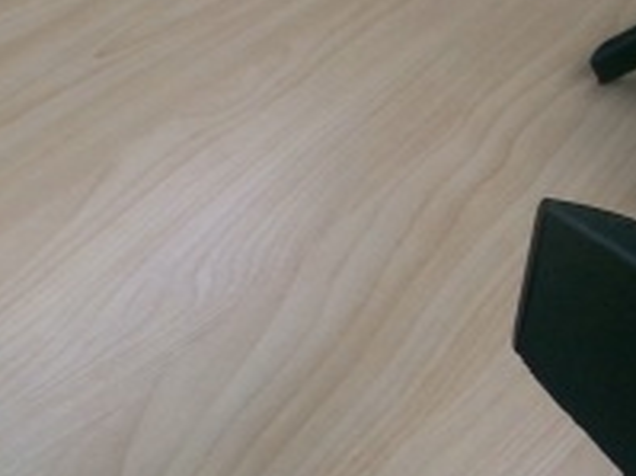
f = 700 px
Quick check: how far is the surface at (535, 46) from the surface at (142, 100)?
221 millimetres
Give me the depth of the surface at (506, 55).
404 millimetres
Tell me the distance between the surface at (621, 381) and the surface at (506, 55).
341 millimetres
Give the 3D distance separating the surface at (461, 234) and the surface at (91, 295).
169 millimetres
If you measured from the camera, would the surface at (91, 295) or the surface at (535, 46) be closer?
the surface at (91, 295)
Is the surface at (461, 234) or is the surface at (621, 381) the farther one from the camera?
the surface at (461, 234)
